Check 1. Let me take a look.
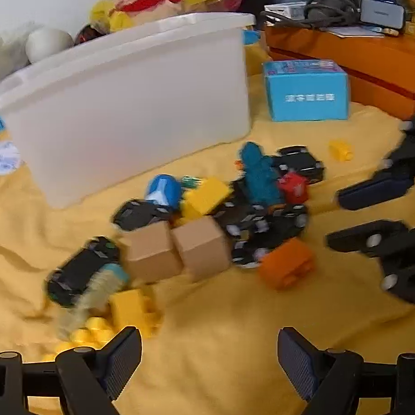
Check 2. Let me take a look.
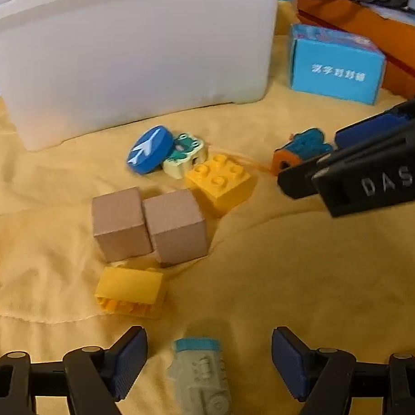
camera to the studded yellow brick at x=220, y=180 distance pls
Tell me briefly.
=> 8.0 in, roughly.
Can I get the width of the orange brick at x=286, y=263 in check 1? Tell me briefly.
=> That'd be about 1.0 in.
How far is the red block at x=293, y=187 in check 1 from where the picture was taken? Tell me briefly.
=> Maybe 9.9 in.
